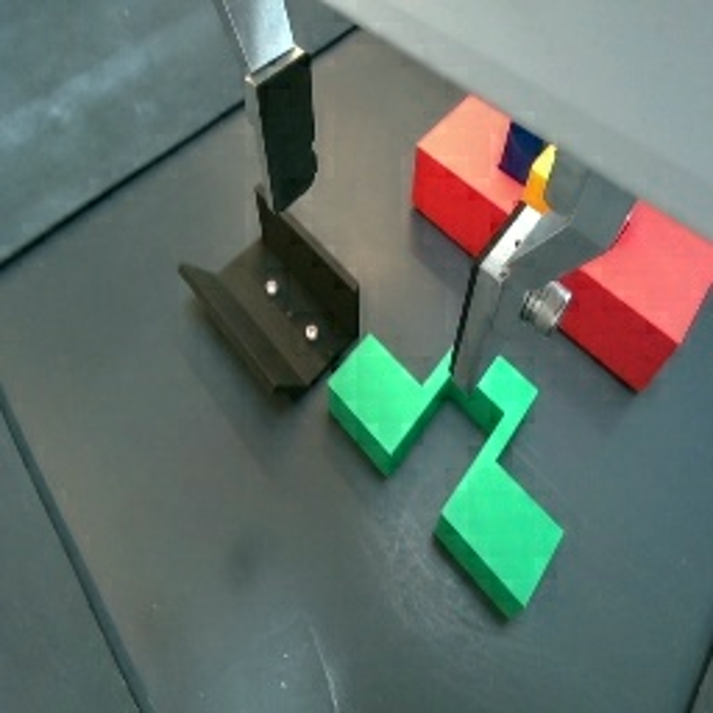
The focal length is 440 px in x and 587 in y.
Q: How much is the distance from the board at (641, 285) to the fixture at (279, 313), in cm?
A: Approx. 27.3cm
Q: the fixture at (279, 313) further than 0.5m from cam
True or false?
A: False
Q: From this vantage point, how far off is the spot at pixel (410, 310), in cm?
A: Approx. 36.9cm
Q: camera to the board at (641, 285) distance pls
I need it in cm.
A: Approx. 31.0cm
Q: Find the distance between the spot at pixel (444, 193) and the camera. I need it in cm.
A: Approx. 38.3cm
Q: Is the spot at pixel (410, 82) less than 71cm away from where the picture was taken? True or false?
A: True
